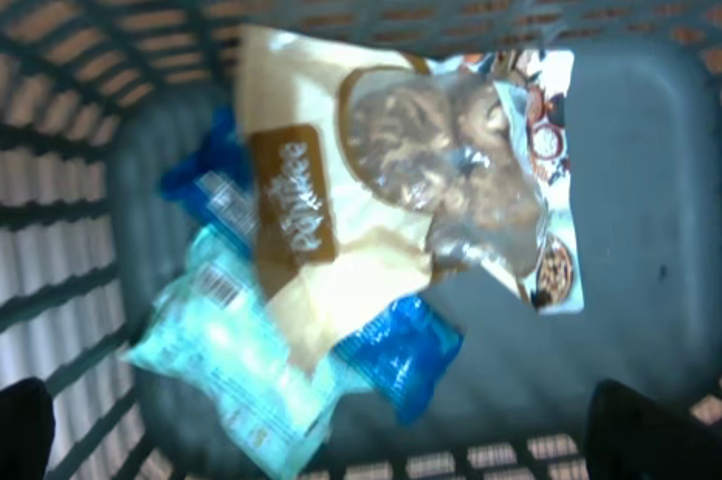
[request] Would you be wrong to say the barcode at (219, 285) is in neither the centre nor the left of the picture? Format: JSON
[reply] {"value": "yes"}
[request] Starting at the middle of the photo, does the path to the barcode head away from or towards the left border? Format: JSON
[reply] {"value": "towards"}
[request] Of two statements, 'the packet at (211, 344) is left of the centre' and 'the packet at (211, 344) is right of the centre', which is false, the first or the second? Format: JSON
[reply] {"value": "the second"}
